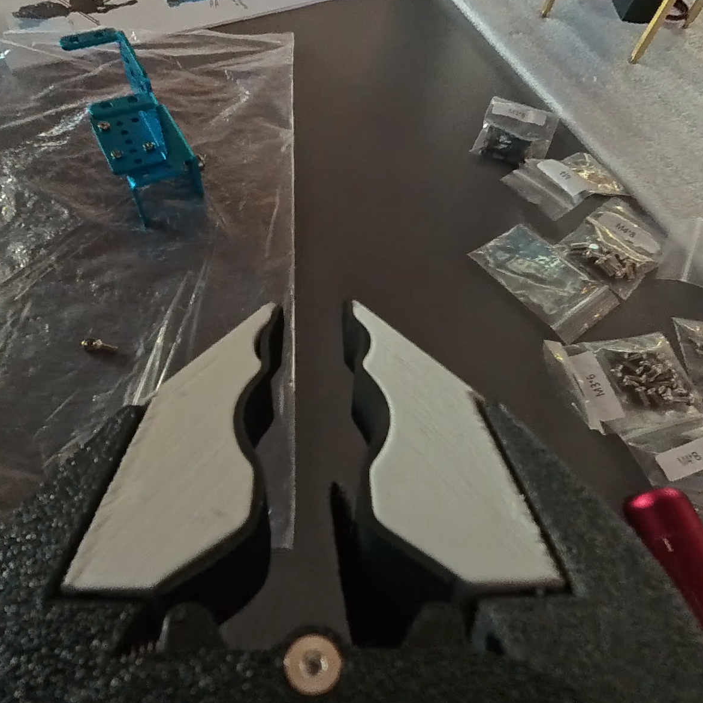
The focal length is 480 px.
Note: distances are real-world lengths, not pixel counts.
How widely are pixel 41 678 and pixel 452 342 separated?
7.04 inches

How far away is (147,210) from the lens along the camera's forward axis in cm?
22.6

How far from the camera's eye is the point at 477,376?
0.201m

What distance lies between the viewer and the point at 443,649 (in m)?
0.056

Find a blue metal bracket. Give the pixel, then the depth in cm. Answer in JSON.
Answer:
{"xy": [142, 142], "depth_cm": 21.2}

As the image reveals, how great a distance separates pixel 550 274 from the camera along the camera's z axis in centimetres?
23.3

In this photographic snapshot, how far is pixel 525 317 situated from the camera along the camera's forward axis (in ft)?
0.718

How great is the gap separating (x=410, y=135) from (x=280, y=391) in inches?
6.89

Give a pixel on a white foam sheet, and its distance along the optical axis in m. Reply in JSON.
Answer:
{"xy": [677, 104], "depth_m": 0.310}

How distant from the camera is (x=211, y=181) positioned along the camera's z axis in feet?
0.789

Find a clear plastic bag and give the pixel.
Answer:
(42,291)

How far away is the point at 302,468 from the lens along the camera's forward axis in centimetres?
17.3

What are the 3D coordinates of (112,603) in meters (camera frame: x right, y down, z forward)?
(-0.031, 0.032, 0.059)

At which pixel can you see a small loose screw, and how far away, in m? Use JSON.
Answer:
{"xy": [98, 345], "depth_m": 0.185}

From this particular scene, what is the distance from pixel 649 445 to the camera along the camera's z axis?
19.2 cm

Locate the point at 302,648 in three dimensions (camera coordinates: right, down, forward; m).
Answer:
(-0.006, 0.034, 0.054)
